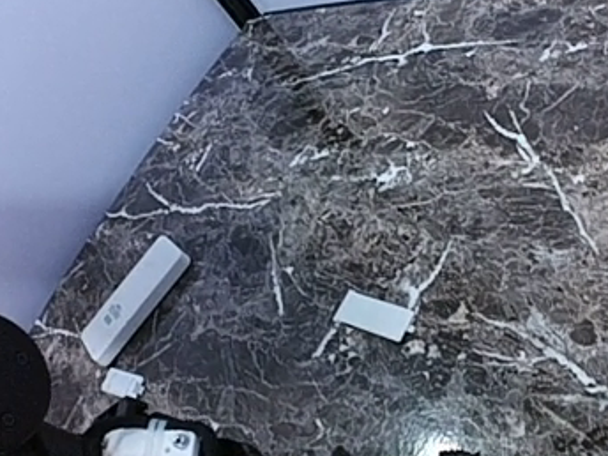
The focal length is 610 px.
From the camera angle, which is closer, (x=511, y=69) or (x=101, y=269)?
(x=511, y=69)

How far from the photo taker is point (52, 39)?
702 millimetres

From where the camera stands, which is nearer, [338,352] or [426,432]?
[426,432]

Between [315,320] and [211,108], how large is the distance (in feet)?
1.269

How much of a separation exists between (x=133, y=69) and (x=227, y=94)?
0.502ft

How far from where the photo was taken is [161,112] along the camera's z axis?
0.828 metres

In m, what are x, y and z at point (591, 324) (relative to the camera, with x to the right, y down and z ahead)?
(0.166, 0.059, 0.323)

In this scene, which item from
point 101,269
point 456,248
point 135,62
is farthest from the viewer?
point 135,62

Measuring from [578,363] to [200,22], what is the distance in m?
0.725

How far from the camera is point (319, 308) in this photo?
454 mm

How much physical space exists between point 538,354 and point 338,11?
51.9 cm

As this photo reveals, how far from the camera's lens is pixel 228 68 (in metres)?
0.785

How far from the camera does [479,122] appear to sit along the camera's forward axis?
0.470 meters

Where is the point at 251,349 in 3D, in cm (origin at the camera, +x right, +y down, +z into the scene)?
(-4.2, 9.5, 46.9)

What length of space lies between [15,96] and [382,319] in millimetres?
538

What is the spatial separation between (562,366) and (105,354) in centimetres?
41.3

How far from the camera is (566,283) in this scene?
348 mm

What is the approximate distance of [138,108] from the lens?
0.802m

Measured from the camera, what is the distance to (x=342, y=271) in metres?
0.463

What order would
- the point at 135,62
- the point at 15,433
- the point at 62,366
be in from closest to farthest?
the point at 15,433, the point at 62,366, the point at 135,62

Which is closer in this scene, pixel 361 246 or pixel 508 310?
pixel 508 310

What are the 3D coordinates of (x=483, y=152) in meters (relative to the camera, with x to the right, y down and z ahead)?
(0.137, -0.057, 0.448)

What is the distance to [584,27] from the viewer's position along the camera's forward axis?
461mm
